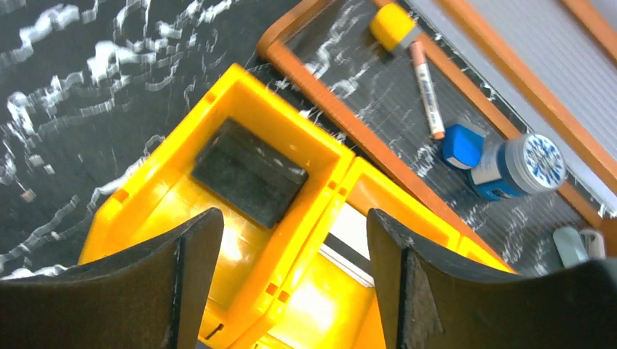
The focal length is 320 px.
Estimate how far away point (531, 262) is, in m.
0.40
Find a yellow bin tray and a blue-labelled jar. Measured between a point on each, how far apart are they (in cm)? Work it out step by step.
Yellow bin tray: at (281, 129), depth ≈ 26.2 cm
Blue-labelled jar: at (519, 170), depth ≈ 32.0 cm
Offset across the image ≈ 24.0 cm
Depth offset = 32.0 - 26.2 = 5.8 cm
Total distance = √(offset across the image² + depth offset²) = √(24.0² + 5.8²) = 24.7 cm
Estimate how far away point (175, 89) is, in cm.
29.8
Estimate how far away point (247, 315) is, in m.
0.21
